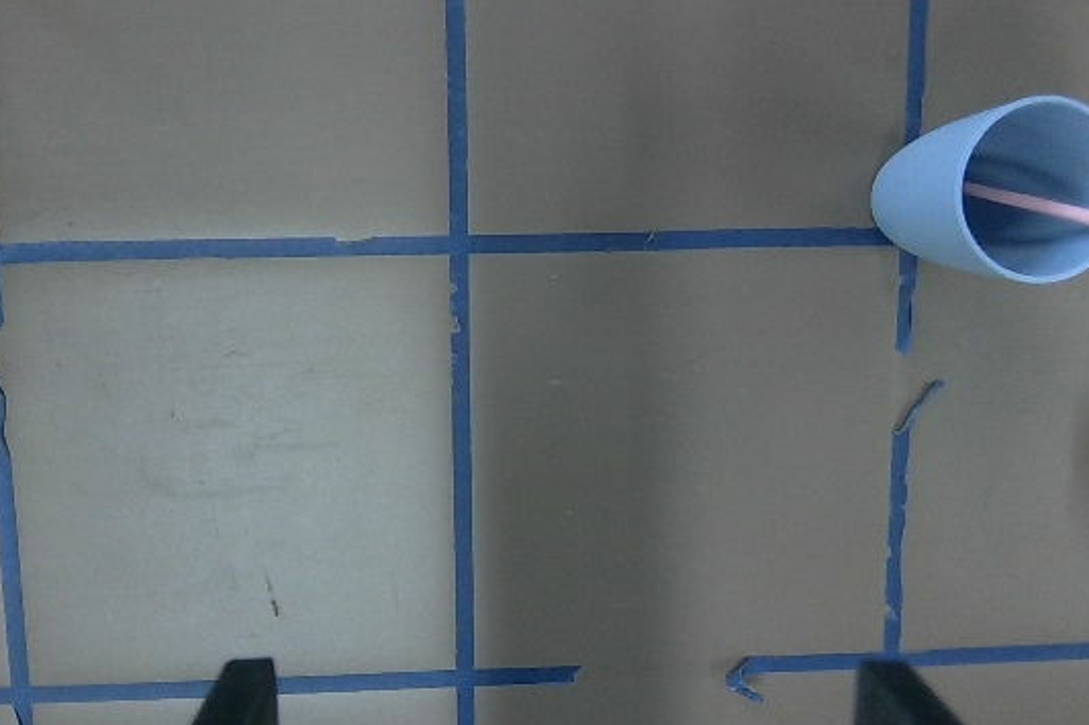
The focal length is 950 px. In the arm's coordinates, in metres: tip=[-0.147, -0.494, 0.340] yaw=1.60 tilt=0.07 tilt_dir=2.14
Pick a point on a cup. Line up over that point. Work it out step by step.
Cup: at (930, 192)
Spot straight below the gripper: (476, 400)
Error right in the image ≈ 0.204 m
Error up in the image ≈ 0.100 m
Image right, in the arm's axes = (cos(yaw), sin(yaw)) = (cos(1.60), sin(1.60)) = (-0.029, 1.000)
Image up, in the arm's axes = (-sin(yaw), cos(yaw)) = (-1.000, -0.029)
Move = error right × image right + error up × image up = 0.204 × (-0.029, 1.000) + 0.100 × (-1.000, -0.029) = (-0.106, 0.201) m
Target = tip + move = (-0.147, -0.494) + (-0.106, 0.201) = (-0.253, -0.293) m
Length of the move = √((-0.106)² + 0.201²) = 0.227 m
Lined up before the move (within 0.02 m)? 0.227 ≥ 0.02, so no
